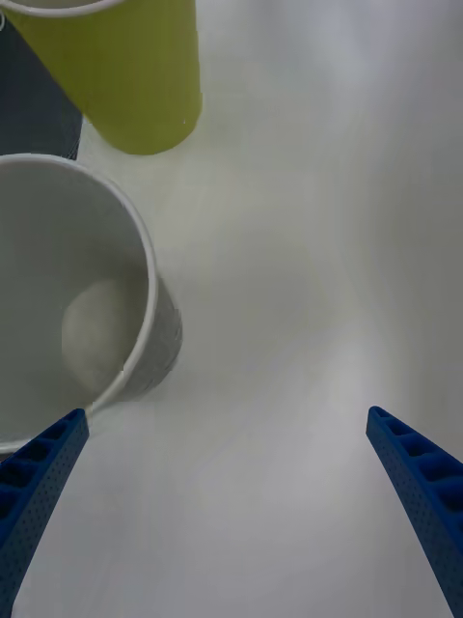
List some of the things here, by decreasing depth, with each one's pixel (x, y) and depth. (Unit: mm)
- dark gray flat object: [37, 116], 551 mm
- white paper cup: [66, 229], 376 mm
- yellow-green cup: [131, 67], 368 mm

